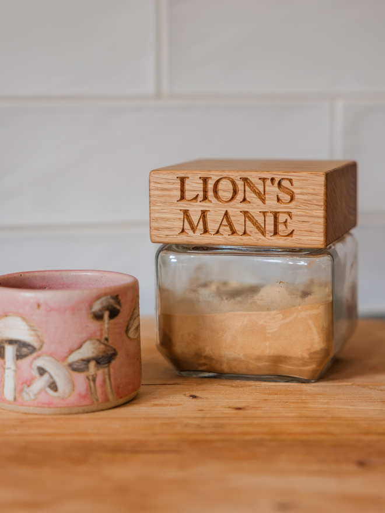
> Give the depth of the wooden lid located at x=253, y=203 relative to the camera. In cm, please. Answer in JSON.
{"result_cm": 50.7}
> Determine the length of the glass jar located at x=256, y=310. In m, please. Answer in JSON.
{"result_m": 0.113}
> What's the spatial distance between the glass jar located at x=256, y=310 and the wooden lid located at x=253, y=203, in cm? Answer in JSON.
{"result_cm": 6.1}
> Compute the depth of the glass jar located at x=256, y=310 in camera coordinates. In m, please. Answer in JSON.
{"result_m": 0.519}
